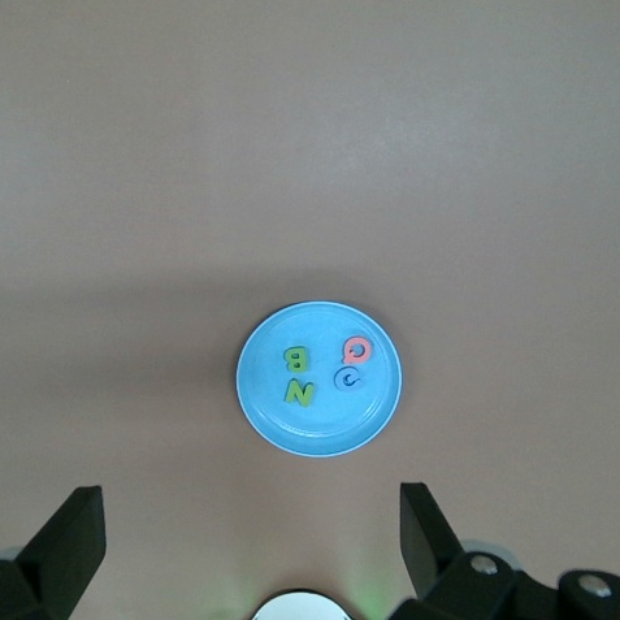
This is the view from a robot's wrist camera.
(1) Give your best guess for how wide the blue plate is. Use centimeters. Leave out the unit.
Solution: 19.7
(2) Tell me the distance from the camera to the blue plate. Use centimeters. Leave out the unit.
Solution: 62.5
